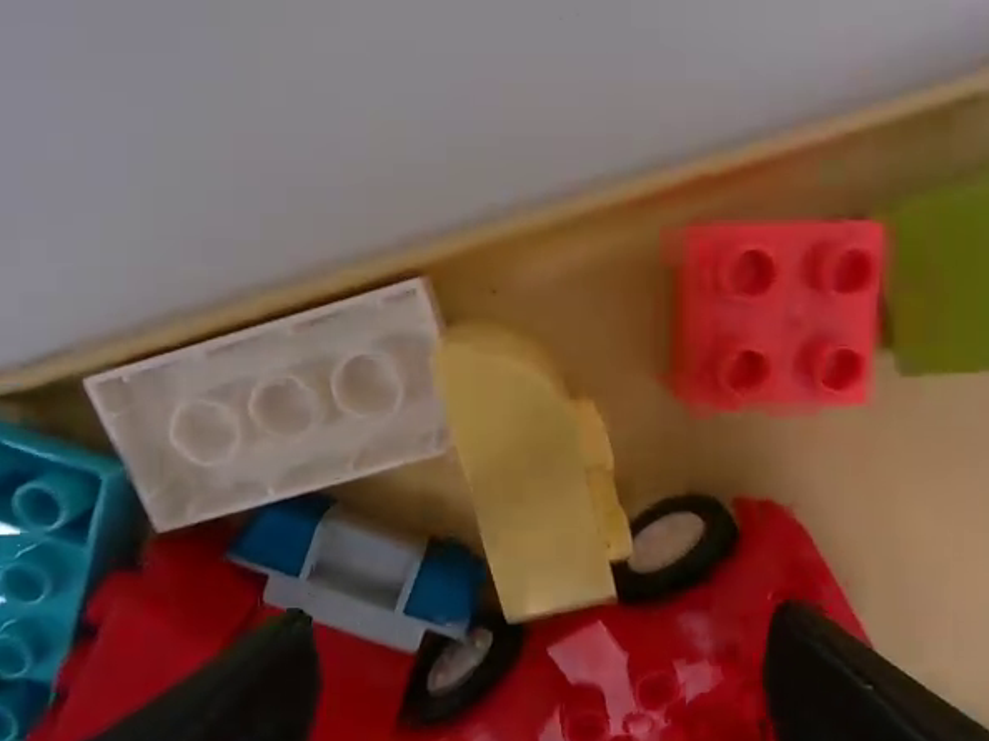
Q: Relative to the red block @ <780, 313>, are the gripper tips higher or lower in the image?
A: Lower
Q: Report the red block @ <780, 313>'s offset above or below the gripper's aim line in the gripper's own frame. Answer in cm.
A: Up: 4 cm
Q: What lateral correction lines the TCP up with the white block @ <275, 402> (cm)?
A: Left: 5 cm
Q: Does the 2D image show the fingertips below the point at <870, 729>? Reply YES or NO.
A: NO
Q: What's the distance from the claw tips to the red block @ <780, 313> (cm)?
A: Approx. 7 cm
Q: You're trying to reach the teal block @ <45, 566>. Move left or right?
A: Left
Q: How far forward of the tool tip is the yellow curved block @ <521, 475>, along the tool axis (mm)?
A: Approx. 22 mm
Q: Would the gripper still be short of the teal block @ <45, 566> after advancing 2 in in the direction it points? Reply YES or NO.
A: NO
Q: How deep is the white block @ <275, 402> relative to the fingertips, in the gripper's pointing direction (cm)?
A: Approx. 4 cm
